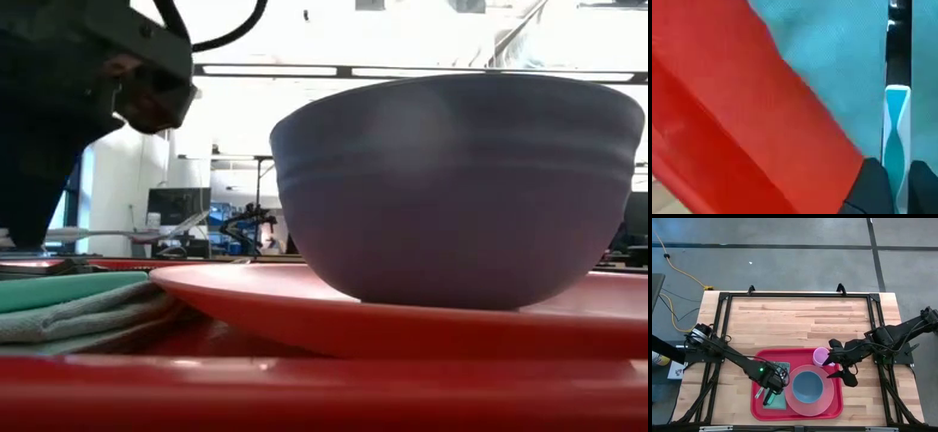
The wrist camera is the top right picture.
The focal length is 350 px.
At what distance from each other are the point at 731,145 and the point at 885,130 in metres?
0.08

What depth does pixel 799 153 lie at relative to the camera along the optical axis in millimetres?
145

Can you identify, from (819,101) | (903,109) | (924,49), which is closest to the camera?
(903,109)

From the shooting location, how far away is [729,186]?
0.489 feet

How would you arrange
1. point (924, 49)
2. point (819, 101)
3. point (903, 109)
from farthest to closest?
point (819, 101), point (924, 49), point (903, 109)

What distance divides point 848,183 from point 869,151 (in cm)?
2.3

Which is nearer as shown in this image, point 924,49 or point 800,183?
point 924,49

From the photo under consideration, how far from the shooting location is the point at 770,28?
116mm

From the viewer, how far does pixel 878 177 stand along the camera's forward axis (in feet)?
0.29

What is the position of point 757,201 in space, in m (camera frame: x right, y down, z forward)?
(-0.015, 0.039, 0.152)

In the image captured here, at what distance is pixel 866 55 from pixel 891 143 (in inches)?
1.40

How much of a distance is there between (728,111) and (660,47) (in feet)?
0.11

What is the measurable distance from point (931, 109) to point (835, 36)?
42 millimetres

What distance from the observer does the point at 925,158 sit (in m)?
0.13

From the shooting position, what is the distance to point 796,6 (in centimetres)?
11.2

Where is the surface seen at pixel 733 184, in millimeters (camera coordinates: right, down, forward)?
(-23, 31, 149)

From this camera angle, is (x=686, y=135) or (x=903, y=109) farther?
(x=686, y=135)

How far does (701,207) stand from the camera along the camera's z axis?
0.15 meters

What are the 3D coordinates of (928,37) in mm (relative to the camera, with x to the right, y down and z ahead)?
(43, -23, 109)

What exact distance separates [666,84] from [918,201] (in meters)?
0.10

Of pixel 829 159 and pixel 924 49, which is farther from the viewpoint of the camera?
pixel 829 159

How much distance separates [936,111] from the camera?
0.12 meters

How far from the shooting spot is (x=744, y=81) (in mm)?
139
